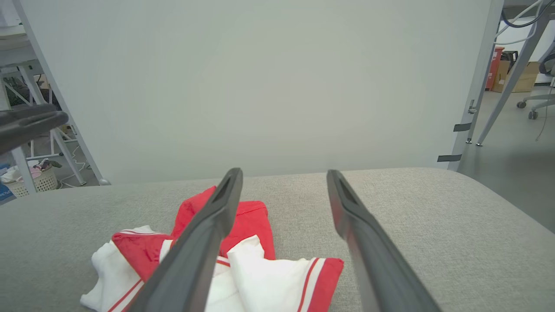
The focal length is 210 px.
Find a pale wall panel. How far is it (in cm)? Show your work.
Position in the image: (260, 86)
Edges: (60, 91), (468, 91)
Size in pixels = 468 - 60 = 408 px
Physical size ≈ 115.4 cm
Distance from the camera = focal length · physical size / size in pixels = 210 · 115.4 / 408 = 59.4 cm
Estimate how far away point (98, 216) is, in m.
0.358
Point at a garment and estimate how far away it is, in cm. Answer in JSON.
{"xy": [247, 221], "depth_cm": 27.0}
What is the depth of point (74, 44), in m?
0.559
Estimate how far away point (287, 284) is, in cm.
17.9
